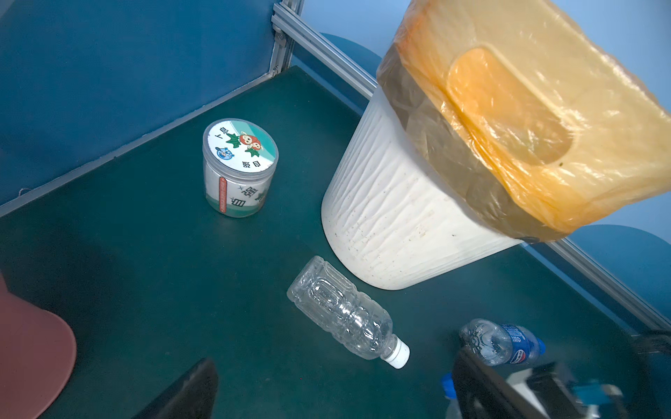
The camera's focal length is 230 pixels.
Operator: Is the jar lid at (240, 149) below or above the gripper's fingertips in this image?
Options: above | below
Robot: above
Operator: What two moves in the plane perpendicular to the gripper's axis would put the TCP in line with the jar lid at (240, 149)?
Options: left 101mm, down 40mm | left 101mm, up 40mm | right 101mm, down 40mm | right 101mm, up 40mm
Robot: left 101mm, up 40mm
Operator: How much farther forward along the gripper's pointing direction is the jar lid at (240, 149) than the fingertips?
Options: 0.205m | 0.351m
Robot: 0.205m
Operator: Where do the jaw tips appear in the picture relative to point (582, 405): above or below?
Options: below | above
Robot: above
